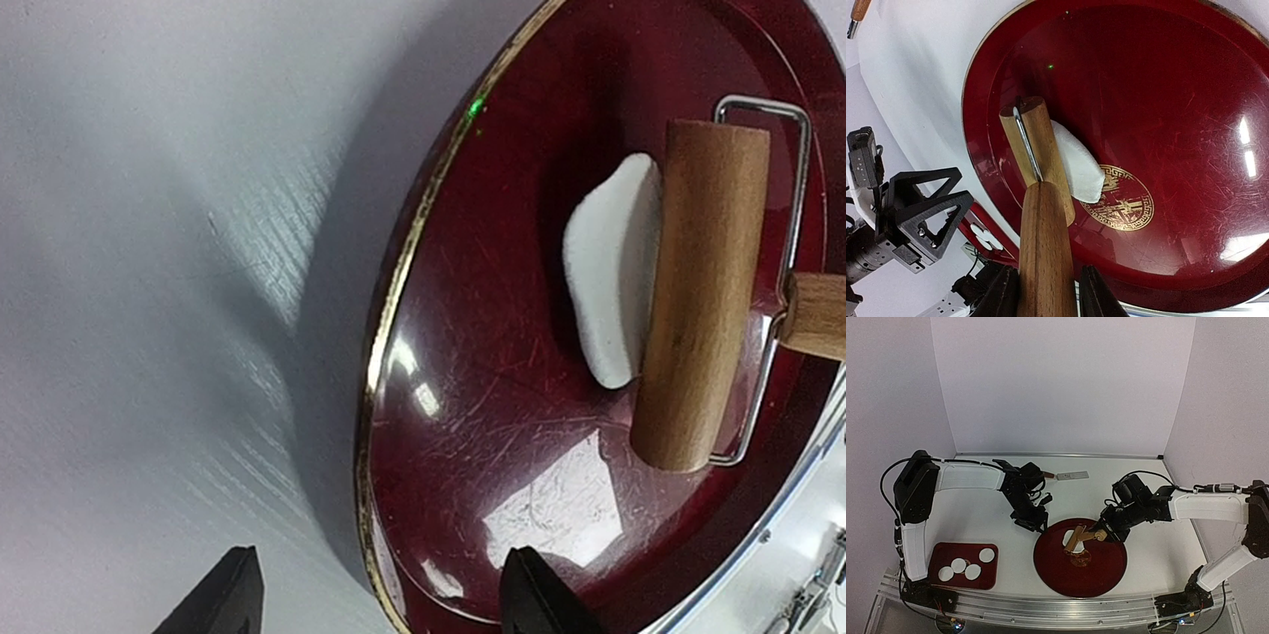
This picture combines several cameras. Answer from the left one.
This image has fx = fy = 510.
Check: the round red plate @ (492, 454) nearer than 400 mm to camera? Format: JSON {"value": true}
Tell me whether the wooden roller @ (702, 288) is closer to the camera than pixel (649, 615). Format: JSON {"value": true}
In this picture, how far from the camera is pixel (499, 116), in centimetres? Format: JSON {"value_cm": 12.0}
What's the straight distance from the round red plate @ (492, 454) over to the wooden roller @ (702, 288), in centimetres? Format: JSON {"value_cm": 7.9}
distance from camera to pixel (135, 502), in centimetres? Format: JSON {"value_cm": 11.3}
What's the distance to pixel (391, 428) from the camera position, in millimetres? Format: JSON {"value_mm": 134}
